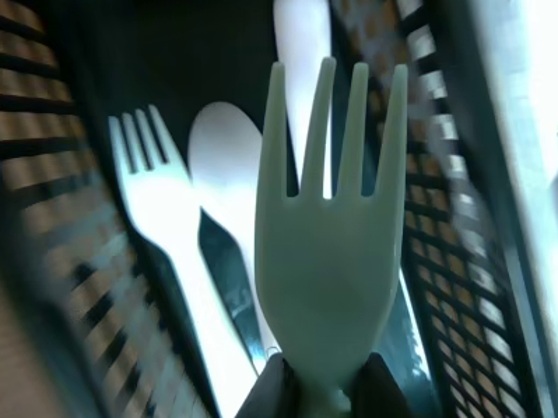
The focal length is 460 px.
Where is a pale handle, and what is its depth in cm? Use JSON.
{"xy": [227, 361], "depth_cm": 19.5}
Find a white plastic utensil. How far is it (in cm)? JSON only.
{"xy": [224, 139], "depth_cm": 17.9}
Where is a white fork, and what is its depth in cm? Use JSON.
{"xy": [155, 188], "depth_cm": 17.7}
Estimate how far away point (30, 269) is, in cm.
10.7
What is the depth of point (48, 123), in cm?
13.7
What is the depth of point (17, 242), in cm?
10.6
